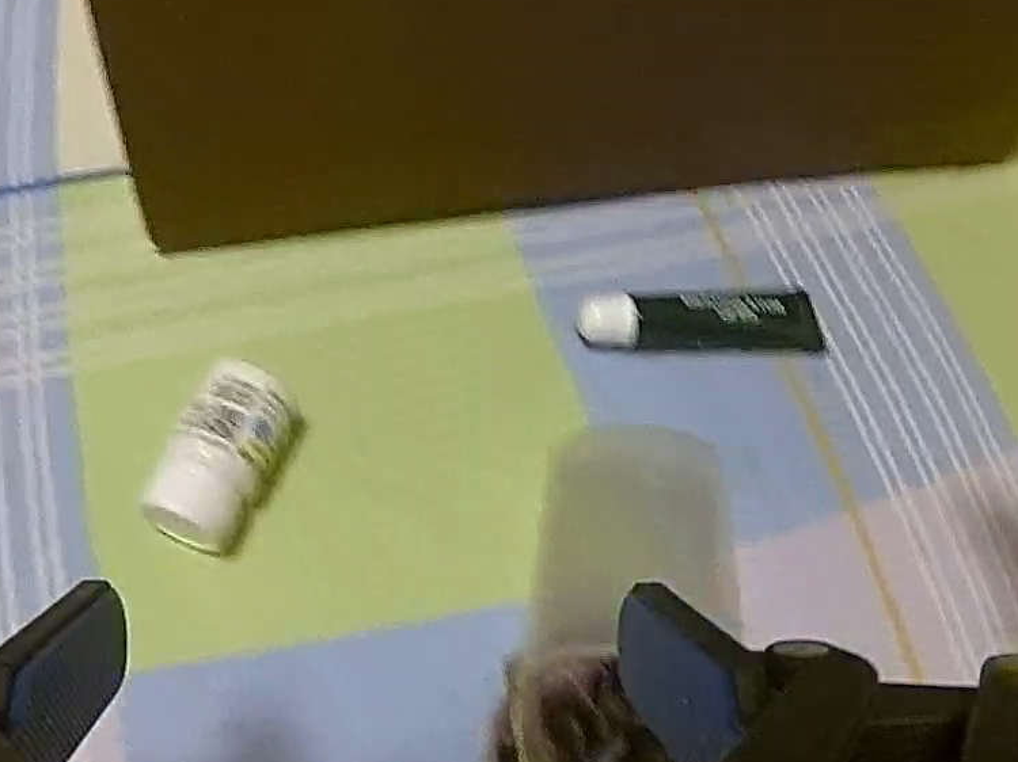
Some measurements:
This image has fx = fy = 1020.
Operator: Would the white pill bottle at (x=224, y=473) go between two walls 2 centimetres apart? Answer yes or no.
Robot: no
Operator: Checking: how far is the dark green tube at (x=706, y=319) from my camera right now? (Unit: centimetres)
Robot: 30.0 centimetres
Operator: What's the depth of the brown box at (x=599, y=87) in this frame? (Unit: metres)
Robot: 0.284 metres
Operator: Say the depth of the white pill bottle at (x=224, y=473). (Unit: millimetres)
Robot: 259 millimetres
